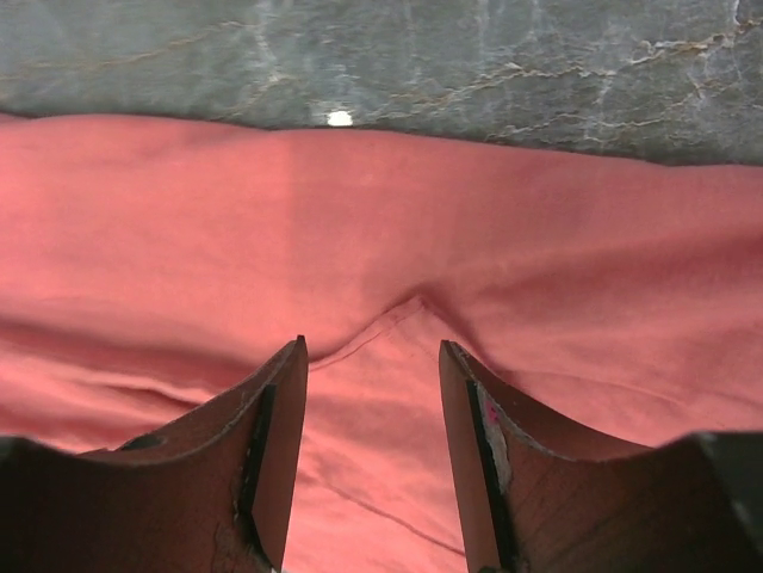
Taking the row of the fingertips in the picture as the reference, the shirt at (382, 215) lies above it.
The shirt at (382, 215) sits 5 centimeters from the gripper's fingertips.
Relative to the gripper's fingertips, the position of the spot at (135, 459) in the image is lower.
